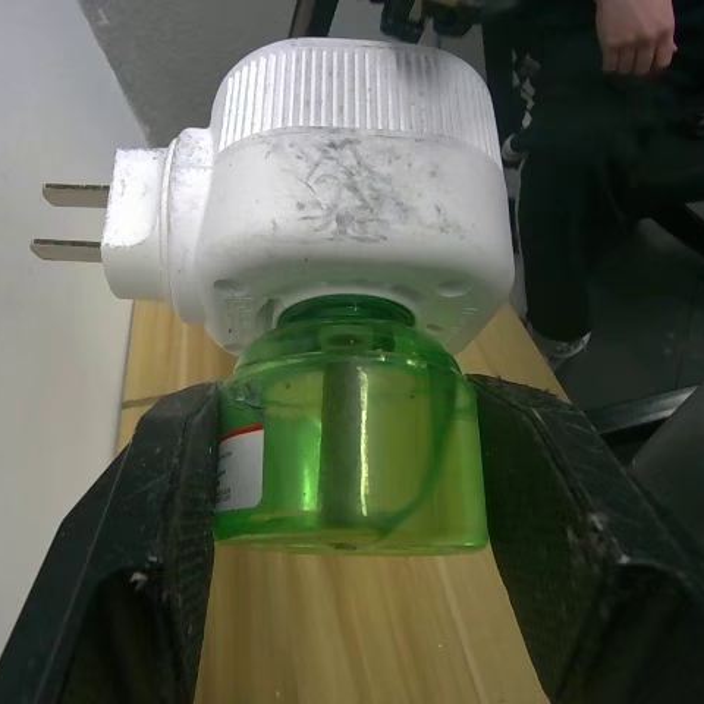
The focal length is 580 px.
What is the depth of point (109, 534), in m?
0.063
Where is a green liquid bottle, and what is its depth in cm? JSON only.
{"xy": [349, 456], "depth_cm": 7.5}
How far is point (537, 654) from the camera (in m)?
0.072
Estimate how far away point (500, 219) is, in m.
0.092
